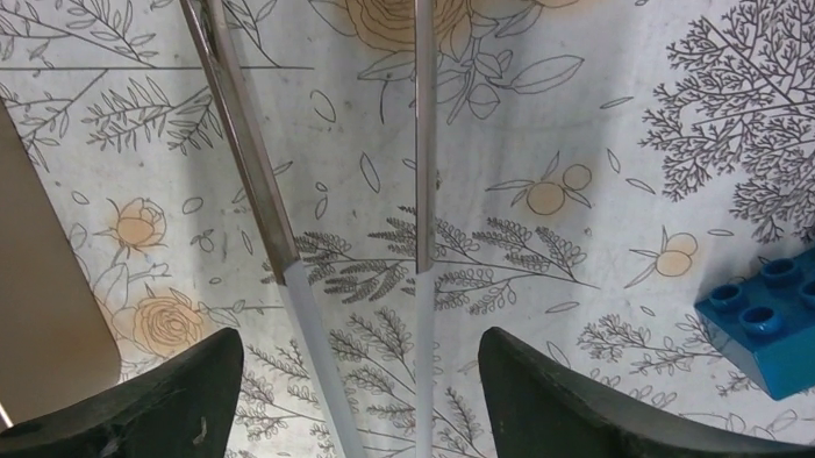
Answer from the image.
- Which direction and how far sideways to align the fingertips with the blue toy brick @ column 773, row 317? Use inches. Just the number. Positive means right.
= 4.5
